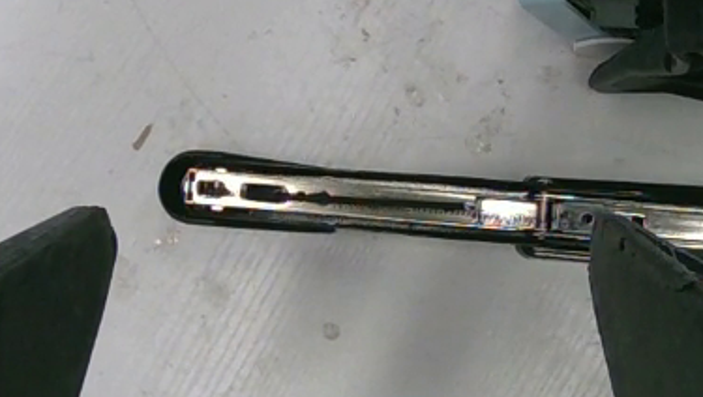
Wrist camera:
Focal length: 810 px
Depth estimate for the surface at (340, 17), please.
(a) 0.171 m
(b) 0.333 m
(b) 0.333 m
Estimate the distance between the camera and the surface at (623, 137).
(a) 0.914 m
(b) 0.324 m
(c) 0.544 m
(b) 0.324 m
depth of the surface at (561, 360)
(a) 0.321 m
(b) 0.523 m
(a) 0.321 m
